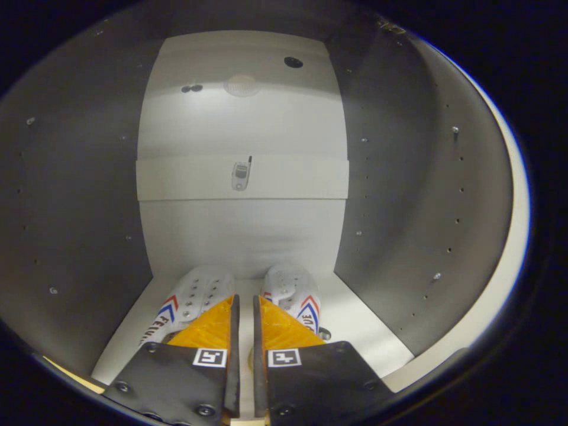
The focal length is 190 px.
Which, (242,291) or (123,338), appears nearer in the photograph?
(123,338)

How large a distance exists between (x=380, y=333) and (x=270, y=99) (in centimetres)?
41.9

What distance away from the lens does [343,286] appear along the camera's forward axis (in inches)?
11.99

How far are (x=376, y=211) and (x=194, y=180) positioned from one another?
0.867ft

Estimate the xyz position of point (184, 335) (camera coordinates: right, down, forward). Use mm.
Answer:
(-50, 76, 74)

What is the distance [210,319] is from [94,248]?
0.525 feet

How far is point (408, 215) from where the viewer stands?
0.620ft

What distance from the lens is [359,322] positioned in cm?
20.8

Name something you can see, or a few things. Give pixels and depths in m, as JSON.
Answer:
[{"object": "white back panel", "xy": [240, 236], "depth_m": 0.296}, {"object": "pale cross rail", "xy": [175, 177], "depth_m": 0.250}, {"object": "cabinet floor", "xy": [361, 331], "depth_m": 0.188}]

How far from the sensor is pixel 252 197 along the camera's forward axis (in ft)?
0.94

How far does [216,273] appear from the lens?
0.27 metres

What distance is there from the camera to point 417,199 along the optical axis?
0.17m

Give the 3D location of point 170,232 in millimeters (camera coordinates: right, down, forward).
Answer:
(-178, 35, 266)

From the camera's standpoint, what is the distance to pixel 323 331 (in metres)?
0.20

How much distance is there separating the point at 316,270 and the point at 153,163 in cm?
35.0

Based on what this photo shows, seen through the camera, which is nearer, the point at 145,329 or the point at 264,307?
the point at 264,307

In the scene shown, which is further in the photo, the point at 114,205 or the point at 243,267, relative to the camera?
the point at 243,267

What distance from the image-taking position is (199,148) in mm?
251
